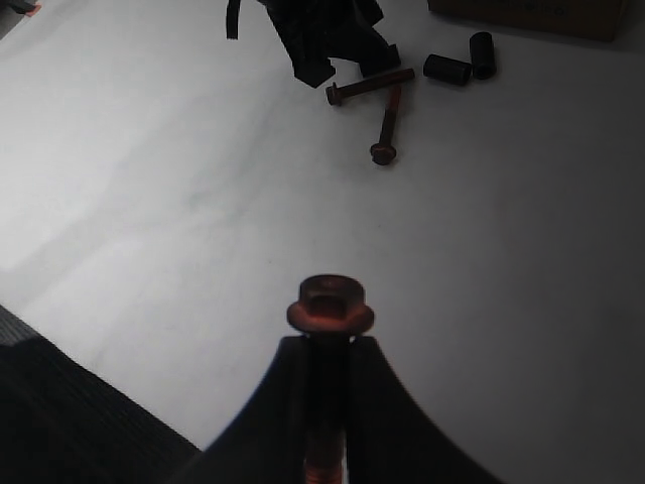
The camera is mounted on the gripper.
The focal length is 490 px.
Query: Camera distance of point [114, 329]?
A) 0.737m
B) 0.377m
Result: B) 0.377m
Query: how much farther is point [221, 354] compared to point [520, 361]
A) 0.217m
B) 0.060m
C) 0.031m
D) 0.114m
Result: B) 0.060m
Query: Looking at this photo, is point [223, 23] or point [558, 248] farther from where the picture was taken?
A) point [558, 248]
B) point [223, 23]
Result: B) point [223, 23]
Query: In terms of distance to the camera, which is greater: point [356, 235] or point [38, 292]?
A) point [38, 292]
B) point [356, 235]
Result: A) point [38, 292]
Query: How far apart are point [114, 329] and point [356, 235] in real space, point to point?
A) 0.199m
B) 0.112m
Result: A) 0.199m
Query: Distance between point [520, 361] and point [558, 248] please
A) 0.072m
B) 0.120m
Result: A) 0.072m
